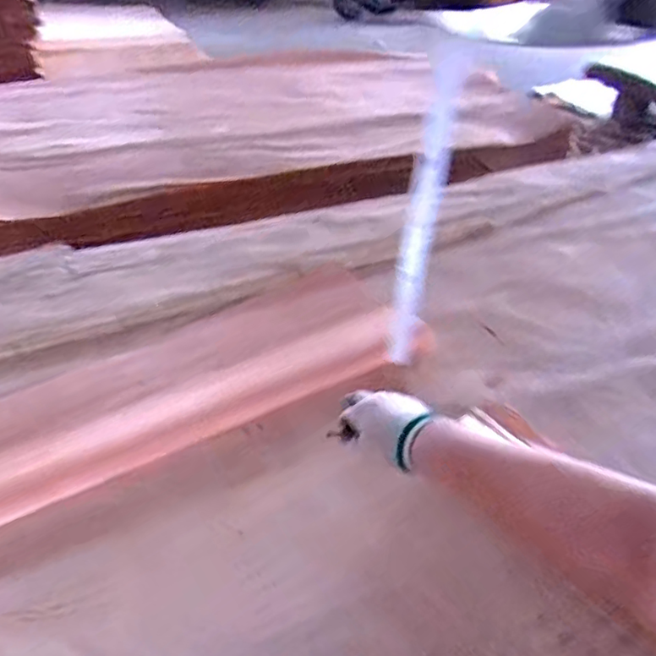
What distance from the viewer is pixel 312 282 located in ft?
3.08

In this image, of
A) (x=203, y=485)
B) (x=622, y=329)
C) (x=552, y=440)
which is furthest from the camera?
(x=622, y=329)

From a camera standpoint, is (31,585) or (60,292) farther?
(60,292)

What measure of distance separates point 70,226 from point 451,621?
58.96 inches

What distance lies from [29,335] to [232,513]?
1.542 ft

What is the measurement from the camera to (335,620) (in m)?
0.56

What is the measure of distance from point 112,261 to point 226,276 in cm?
22.9

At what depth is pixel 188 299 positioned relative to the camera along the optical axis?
973mm

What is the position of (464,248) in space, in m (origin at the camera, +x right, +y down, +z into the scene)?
(0.339, -0.196, 1.387)

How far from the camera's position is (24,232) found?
160.8 centimetres

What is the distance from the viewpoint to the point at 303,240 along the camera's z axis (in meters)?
1.33

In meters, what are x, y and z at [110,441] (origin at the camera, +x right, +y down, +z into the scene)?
(-0.306, 0.160, 0.784)

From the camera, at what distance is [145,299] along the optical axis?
3.200 feet

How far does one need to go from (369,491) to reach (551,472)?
10.76 inches

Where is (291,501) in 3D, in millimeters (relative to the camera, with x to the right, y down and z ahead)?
(-45, 212, 682)

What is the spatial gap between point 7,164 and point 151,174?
538 millimetres

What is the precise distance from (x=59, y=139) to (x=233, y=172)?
0.79 m

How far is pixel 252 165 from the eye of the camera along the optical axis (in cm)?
204.3

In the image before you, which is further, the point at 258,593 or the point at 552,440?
the point at 552,440

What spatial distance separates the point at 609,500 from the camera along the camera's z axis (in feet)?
1.38

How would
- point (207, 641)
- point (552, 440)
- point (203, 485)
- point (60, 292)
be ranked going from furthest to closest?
point (60, 292), point (552, 440), point (203, 485), point (207, 641)

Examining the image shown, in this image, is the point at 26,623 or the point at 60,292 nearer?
the point at 26,623

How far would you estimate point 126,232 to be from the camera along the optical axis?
5.433ft
